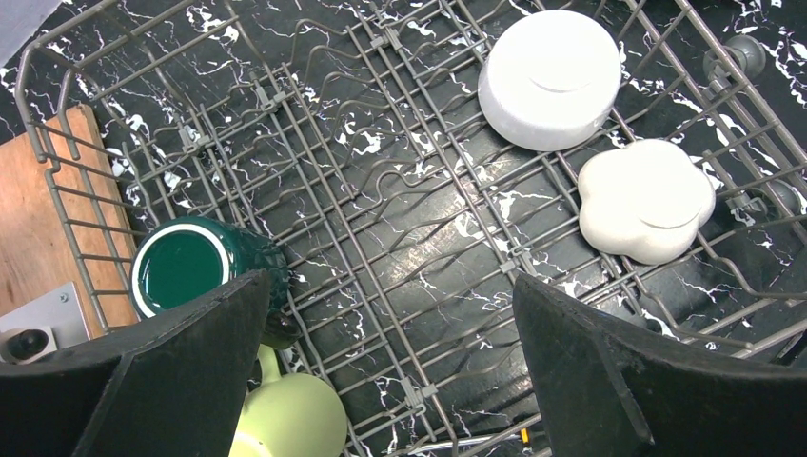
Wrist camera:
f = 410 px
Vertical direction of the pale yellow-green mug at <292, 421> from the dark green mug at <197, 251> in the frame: down
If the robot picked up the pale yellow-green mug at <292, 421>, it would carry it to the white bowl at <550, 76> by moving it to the right in the frame.
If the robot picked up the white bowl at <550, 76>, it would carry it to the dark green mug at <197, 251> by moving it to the left in the frame.
